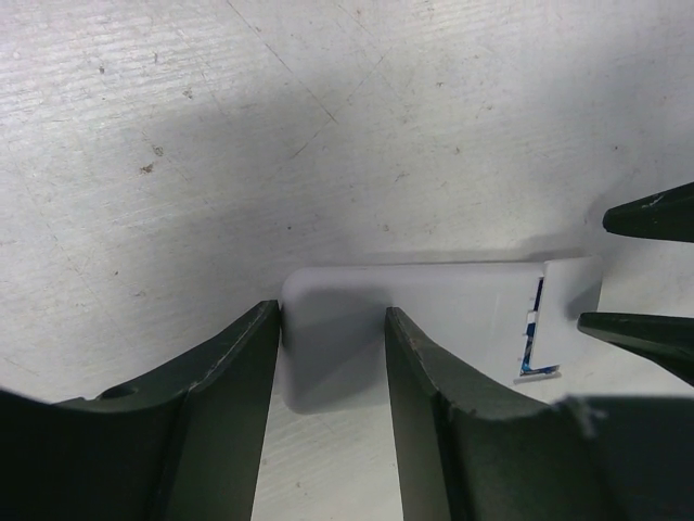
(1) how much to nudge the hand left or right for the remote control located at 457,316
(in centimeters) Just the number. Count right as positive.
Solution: +4.8
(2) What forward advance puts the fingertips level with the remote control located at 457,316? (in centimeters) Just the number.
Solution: 0.8
